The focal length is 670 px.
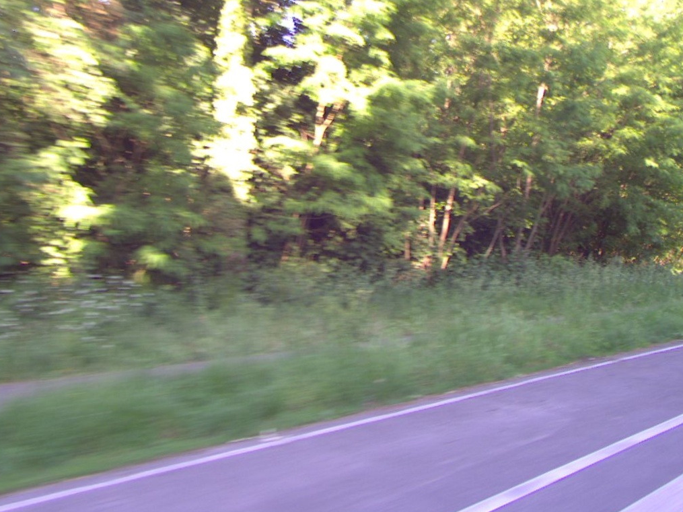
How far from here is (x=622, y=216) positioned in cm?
2681

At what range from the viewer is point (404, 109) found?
16609 millimetres

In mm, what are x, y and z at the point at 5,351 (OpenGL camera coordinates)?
(-4244, -1166, -8062)

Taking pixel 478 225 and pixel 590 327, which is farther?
pixel 478 225

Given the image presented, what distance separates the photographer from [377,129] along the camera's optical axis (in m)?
14.6

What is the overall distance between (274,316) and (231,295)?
2.21 metres

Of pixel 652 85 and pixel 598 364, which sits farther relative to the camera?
pixel 652 85

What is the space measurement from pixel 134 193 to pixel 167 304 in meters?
3.51

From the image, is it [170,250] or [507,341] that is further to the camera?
[170,250]

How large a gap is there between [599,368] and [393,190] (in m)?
9.18

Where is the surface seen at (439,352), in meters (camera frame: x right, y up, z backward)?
(1.18, -1.13, -8.39)

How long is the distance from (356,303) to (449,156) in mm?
6406

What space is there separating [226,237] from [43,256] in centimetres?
436

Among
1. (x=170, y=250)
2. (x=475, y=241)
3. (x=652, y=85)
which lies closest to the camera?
(x=170, y=250)

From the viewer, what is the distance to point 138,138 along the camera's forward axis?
1245cm

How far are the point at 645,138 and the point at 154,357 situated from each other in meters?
20.7

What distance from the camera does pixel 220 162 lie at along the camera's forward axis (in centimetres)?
1540

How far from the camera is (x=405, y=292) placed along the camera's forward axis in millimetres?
15420

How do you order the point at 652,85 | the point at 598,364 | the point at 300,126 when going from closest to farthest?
1. the point at 598,364
2. the point at 300,126
3. the point at 652,85

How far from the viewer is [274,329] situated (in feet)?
36.6

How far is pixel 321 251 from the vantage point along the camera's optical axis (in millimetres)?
17192

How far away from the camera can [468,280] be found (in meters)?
16.6

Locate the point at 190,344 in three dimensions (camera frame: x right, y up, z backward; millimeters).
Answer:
(-2317, -1302, -10083)
